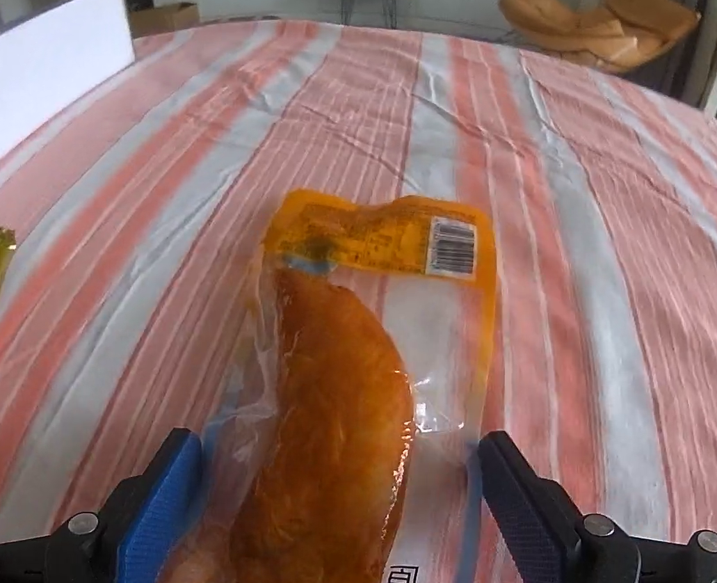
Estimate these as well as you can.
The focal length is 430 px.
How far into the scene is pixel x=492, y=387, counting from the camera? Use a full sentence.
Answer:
From where the picture was taken, pixel x=492, y=387 is about 131 mm away.
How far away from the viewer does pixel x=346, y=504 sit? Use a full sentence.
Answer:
From the lens, pixel x=346, y=504 is about 85 mm away.
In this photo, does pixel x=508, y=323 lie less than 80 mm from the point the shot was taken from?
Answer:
no
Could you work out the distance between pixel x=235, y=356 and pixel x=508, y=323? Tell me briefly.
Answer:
Straight-line distance, pixel x=235, y=356 to pixel x=508, y=323: 96 mm.
